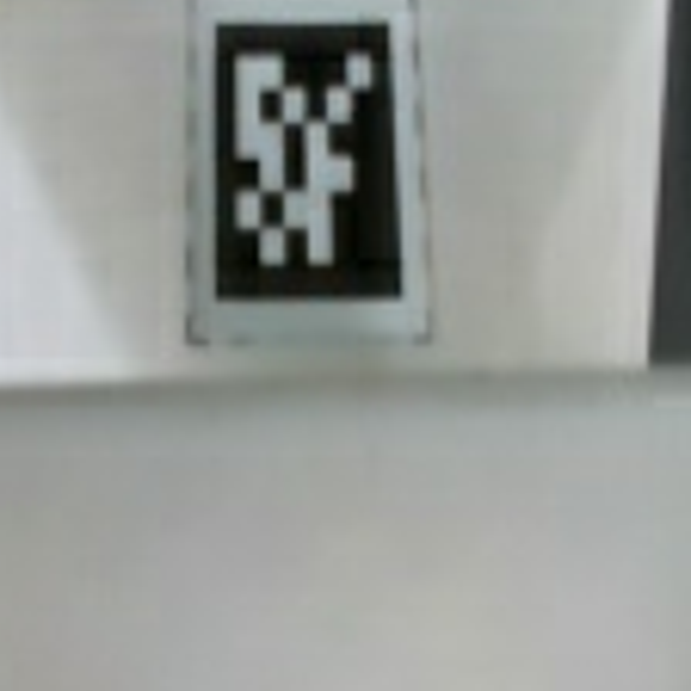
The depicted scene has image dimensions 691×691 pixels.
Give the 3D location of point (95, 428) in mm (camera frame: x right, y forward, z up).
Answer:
(-20, 76, -4)

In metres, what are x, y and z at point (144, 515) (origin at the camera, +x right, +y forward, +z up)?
(-0.016, 0.077, -0.008)

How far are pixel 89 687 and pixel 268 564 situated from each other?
0.052 ft

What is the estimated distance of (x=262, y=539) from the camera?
7.8cm

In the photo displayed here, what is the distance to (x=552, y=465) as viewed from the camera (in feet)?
0.262

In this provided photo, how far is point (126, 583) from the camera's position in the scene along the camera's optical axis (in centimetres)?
7.7

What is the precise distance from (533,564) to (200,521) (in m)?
0.027

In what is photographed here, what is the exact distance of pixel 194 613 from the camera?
78mm

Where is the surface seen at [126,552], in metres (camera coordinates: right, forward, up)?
(-0.018, 0.077, -0.009)

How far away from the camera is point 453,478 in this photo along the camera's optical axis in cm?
7.9

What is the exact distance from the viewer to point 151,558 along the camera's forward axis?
0.077m

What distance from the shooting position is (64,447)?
0.076 m

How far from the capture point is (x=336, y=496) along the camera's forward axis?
0.078 meters

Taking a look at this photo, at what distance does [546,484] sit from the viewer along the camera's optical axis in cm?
8.0

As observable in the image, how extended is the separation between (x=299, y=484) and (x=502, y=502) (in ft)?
0.054
